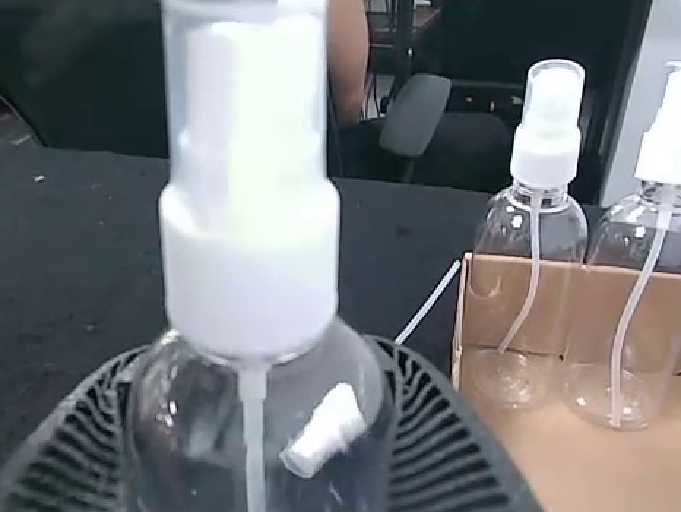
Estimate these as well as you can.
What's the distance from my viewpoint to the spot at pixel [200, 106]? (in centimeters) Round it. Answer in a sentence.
The estimated depth of the spot at pixel [200, 106] from the camera is 8 cm.
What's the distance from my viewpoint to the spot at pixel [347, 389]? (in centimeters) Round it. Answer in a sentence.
The estimated depth of the spot at pixel [347, 389] from the camera is 10 cm.
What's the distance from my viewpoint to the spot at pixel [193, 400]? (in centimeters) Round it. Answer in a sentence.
The estimated depth of the spot at pixel [193, 400] from the camera is 10 cm.
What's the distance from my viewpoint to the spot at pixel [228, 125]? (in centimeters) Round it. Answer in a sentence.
The estimated depth of the spot at pixel [228, 125] from the camera is 8 cm.
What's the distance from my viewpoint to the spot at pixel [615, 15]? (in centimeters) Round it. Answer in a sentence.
The estimated depth of the spot at pixel [615, 15] from the camera is 192 cm.
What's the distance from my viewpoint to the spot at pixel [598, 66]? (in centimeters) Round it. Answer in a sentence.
The estimated depth of the spot at pixel [598, 66] from the camera is 199 cm.
